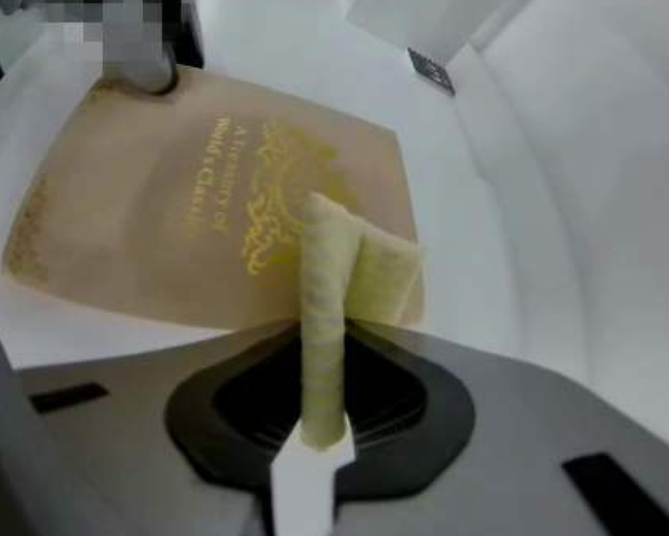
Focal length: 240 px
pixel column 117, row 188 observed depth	86 mm
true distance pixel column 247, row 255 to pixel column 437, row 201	197 mm
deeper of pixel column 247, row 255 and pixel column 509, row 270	pixel column 509, row 270
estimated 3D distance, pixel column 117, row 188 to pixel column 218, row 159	53 mm
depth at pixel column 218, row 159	111 mm
